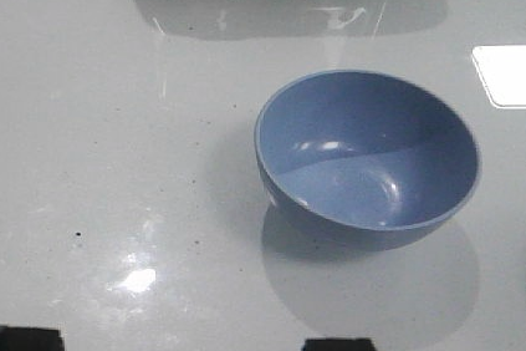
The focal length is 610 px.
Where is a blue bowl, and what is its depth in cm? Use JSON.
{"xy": [369, 162], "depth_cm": 43.0}
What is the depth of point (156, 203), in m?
0.415
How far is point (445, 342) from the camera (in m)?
0.355
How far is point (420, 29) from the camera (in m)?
0.528
